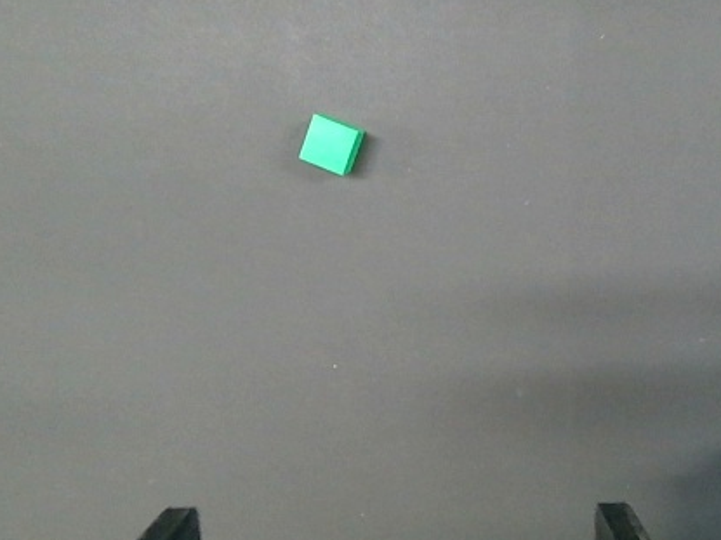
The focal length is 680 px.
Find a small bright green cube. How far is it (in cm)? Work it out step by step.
Position in the image: (330, 144)
Endpoints: (305, 135), (354, 154)
Size in pixels = sqrt((354 - 305)^2 + (154 - 135)^2) = 53 px
Real size: about 3.9 cm
Depth = focal length * real size / size in pixels = 680 * 3.9 / 53 = 50.0 cm
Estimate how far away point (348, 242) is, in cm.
54.8
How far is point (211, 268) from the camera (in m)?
0.558
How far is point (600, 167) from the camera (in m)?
0.525
